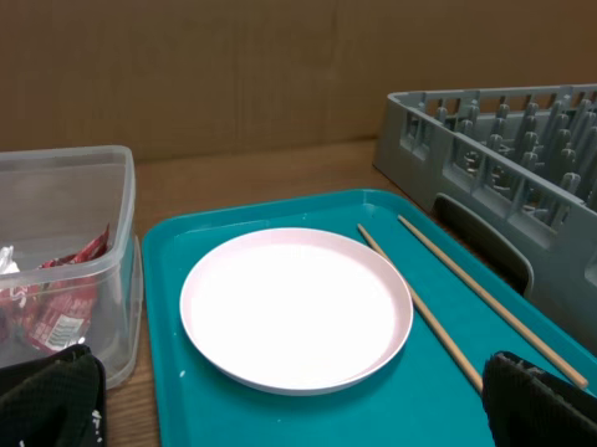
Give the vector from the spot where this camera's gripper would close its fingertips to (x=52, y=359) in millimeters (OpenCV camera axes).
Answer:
(-48, -6, -14)

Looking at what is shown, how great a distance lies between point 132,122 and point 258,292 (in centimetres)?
34.3

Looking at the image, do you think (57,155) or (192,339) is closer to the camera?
(192,339)

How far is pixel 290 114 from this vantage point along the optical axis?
0.623 m

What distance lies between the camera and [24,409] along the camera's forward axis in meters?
0.069

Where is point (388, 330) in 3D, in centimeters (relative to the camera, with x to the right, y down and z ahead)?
(7.1, 8.4, 31.8)

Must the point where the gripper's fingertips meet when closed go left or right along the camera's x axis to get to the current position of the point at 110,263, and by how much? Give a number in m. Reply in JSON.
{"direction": "left", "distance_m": 0.104}

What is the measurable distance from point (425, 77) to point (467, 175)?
29.7 centimetres

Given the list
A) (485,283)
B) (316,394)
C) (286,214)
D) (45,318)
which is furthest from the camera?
(286,214)

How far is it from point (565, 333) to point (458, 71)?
0.504 metres

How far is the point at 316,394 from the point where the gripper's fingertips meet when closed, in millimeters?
188

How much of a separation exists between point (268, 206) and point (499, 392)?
38.6 cm

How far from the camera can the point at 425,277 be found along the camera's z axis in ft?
1.276

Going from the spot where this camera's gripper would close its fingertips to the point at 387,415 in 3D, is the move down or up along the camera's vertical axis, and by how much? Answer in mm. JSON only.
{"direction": "down", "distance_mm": 93}

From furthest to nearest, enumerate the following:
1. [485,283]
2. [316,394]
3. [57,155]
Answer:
[485,283]
[57,155]
[316,394]

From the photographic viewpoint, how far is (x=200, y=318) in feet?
1.037

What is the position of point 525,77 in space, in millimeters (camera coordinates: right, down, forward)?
(413, -266, 735)

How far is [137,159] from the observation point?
1.910 ft

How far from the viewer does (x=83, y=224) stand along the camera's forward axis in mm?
383

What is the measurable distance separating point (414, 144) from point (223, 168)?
0.264m

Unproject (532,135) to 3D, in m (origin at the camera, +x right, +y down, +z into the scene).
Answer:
(0.348, -0.130, 0.602)

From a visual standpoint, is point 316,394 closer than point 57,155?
Yes

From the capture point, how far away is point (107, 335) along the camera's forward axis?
0.255 m

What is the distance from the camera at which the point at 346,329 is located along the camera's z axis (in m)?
0.322

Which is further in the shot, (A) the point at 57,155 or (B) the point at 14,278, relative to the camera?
(A) the point at 57,155

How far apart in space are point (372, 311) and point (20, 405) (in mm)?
294

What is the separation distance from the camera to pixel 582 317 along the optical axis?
32.5 centimetres
